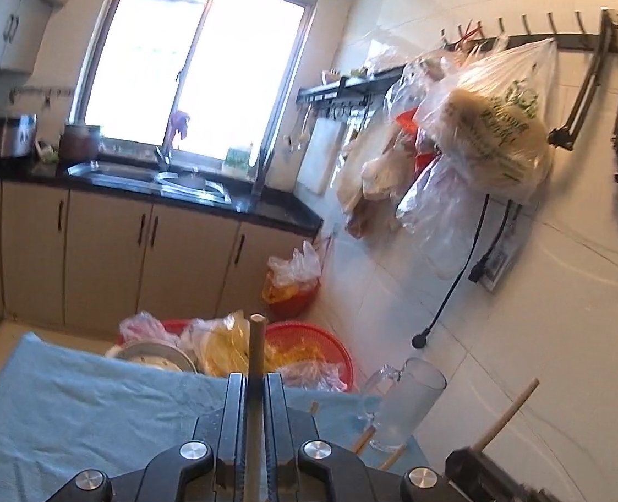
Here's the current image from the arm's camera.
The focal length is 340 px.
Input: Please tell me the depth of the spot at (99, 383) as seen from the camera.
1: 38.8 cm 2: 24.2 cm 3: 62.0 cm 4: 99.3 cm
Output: 1: 38.8 cm
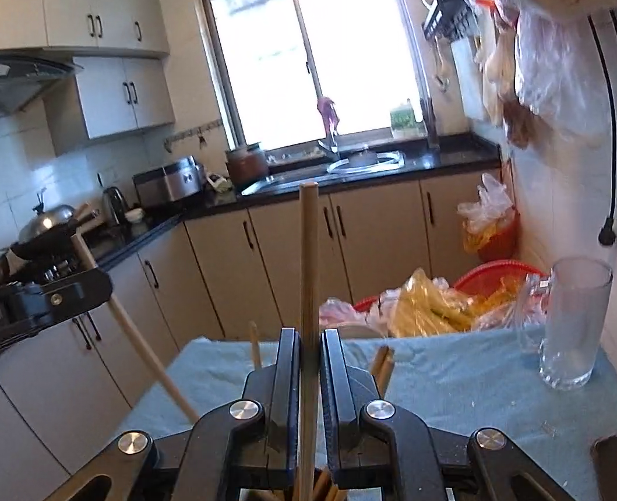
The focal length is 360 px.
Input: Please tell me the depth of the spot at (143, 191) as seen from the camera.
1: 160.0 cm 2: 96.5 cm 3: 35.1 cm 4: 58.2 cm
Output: 1: 160.0 cm
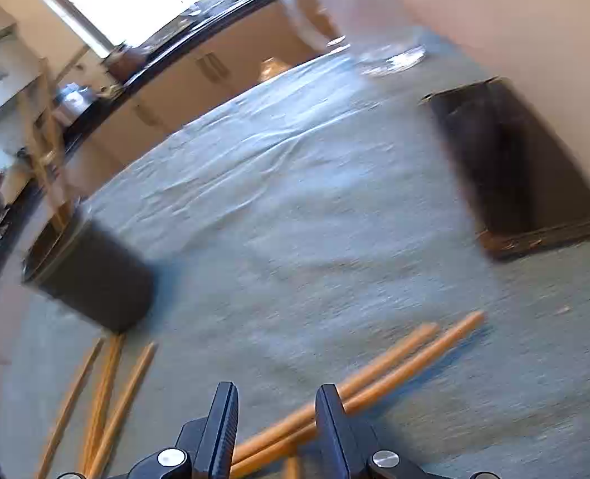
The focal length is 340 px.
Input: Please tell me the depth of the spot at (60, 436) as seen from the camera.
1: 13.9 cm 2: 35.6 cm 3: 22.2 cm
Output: 3: 22.2 cm
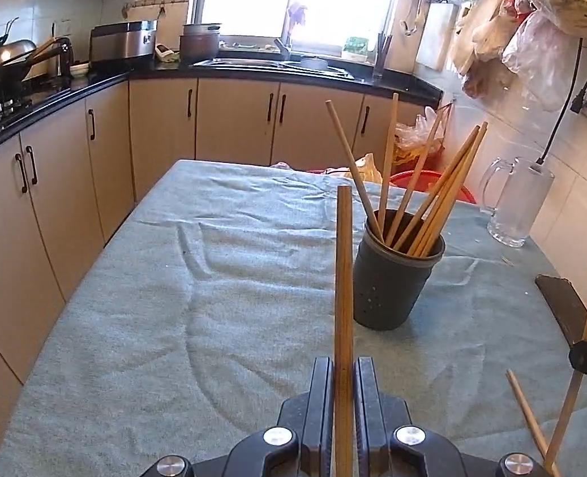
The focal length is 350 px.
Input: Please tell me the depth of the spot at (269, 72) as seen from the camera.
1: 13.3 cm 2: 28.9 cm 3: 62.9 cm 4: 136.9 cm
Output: 4: 136.9 cm
